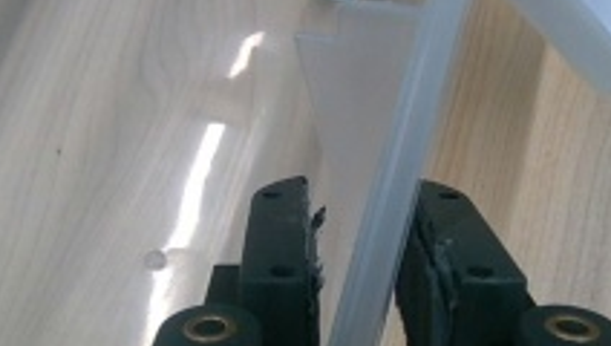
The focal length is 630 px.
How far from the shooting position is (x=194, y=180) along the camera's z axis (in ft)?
0.624

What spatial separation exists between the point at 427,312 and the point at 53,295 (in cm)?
13.4

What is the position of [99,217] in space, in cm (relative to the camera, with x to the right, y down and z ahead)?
(-6.2, 1.4, 18.9)

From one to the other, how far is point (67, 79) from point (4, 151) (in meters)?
0.032

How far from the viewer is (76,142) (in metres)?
0.202

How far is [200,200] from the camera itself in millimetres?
187

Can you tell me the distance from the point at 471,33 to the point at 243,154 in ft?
0.263

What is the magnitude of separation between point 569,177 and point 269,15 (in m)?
0.108

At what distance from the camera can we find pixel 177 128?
0.654 feet

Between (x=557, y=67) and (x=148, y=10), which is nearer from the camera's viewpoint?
(x=557, y=67)

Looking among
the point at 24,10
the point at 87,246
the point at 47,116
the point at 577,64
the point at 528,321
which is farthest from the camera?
the point at 24,10

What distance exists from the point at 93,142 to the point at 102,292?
0.050m

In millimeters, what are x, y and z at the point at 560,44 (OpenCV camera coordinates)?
(48, -24, 119)

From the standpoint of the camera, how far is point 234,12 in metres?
0.216

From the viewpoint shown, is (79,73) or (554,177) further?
(79,73)

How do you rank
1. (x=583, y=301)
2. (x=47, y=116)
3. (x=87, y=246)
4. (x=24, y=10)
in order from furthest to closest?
(x=24, y=10) → (x=47, y=116) → (x=87, y=246) → (x=583, y=301)

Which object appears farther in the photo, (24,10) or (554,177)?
(24,10)

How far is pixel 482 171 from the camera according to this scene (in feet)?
0.587

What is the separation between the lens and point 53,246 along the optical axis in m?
0.187

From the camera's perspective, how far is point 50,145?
7.98 inches

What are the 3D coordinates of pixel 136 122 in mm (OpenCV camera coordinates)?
(-54, -16, 202)

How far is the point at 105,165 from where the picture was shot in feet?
0.646

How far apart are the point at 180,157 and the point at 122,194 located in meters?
0.021
